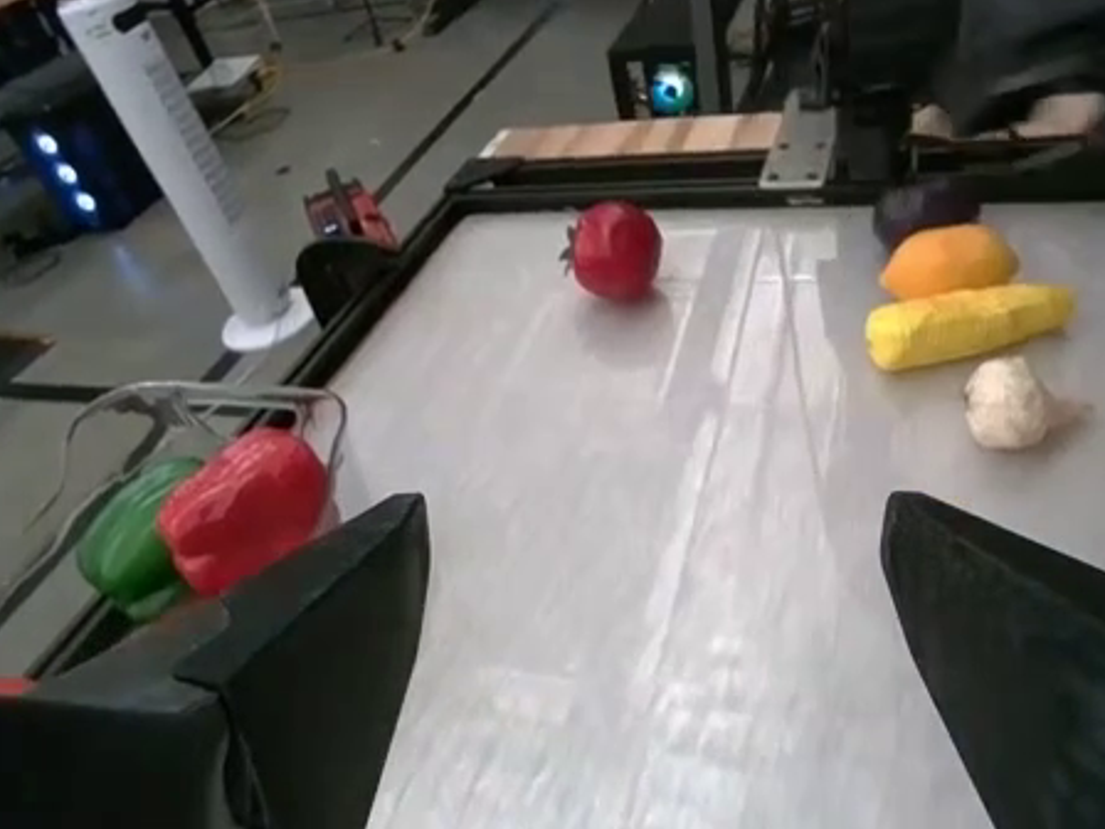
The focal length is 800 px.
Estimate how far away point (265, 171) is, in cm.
357.6
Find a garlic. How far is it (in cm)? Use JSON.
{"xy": [1000, 405], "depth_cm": 39.6}
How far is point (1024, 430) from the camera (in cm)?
39.4
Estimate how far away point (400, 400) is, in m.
0.55
